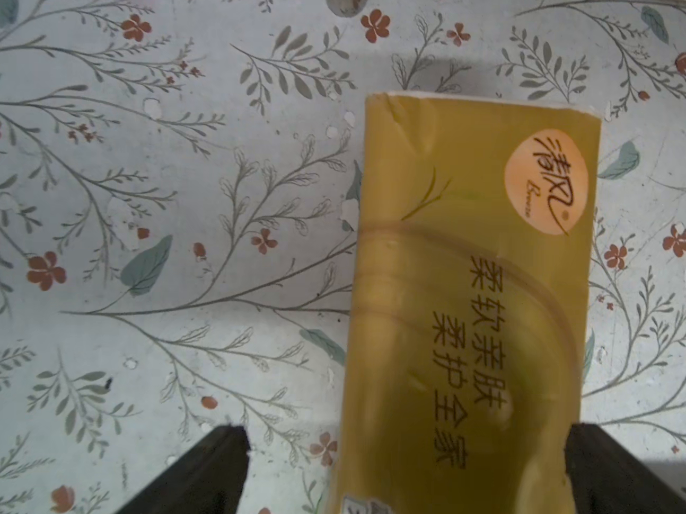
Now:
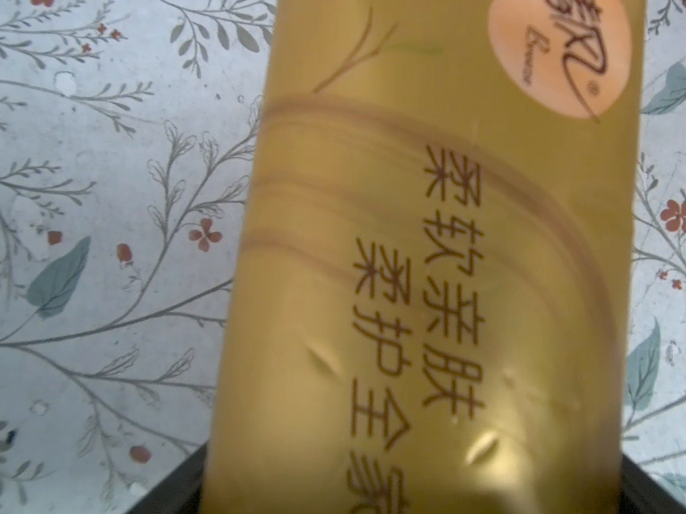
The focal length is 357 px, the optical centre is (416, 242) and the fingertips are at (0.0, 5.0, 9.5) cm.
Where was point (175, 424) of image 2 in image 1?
[237, 382]
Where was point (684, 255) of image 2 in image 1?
[617, 286]
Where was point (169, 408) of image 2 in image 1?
[232, 370]
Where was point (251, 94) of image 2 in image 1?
[304, 133]
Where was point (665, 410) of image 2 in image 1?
[592, 394]
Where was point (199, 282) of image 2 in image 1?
[258, 277]
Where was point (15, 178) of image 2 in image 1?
[110, 182]
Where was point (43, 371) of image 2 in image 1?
[134, 336]
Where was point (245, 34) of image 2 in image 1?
[301, 83]
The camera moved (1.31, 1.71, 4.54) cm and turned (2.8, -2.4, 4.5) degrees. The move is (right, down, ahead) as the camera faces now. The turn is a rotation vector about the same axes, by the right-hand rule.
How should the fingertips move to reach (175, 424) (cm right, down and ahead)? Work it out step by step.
Match in image 1: (237, 382)
Lens distortion: small
With the camera's turn undone = (237, 382) rotated by (-2.8, 2.4, -4.5) degrees = (264, 413)
Disparity in x = 264 - 175 = 89 px
Pixels from centre = 264 - 416 = -152 px
Depth = (focal length * move right - pixels from centre * move ahead) / disparity = (357 * 1.31 - (-152) * 4.54) / 89 = (467.67 - (-690.08)) / 89 = 1157.75 / 89 = 13.0 cm
Right of the camera: about -8.7 cm
Down from the camera: about 6.2 cm
Offset = (right, down, depth) - fingertips = (-8.7, 6.2, 13.0) - (0.0, 5.0, 9.5) = (-8.7, 1.2, 3.5) cm
If I closed now, would that point be between the fingertips? no
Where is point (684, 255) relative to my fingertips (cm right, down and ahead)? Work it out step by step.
Match in image 1: (617, 286)
Lens distortion: small
With the camera's turn undone = (617, 286) rotated by (-2.8, 2.4, -4.5) degrees = (642, 288)
Disparity in x = 642 - 684 = -42 px
Pixels from centre = 642 - 416 = 226 px
Depth = (focal length * move right - pixels from centre * move ahead) / disparity = (357 * 1.31 - 226 * 4.54) / (-42) = (467.67 - 1026.04) / (-42) = -558.37 / (-42) = 13.3 cm
Right of the camera = (x - centre x) * depth / focal length = (684 - 416) * 13.3 / 357 = 10.0 cm
Down from the camera = (y - centre y) * depth / focal length = (255 - 242) * 13.3 / 357 = 0.5 cm
Offset = (right, down, depth) - fingertips = (10.0, 0.5, 13.3) - (0.0, 5.0, 9.5) = (10.0, -4.5, 3.8) cm
If I closed now, would that point be between the fingertips? no
